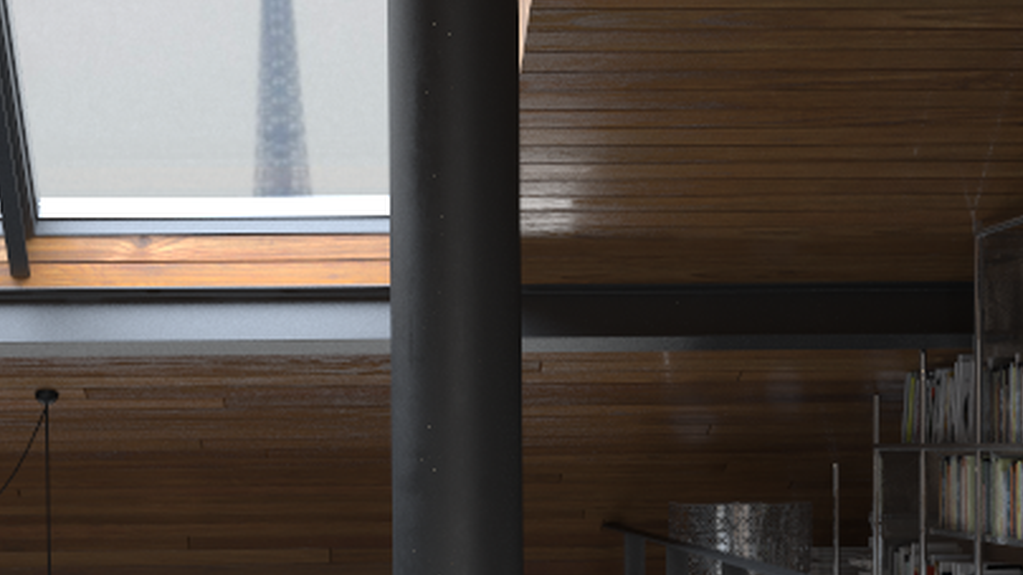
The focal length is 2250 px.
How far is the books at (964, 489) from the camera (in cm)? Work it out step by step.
Edges: (967, 454), (967, 533)
Physical size ≈ 22.9 cm
Size in the image = 533 − 454 = 79 px
Distance from the camera = focal length × physical size / size in the image = 2250 × 22.9 / 79 = 652.2 cm
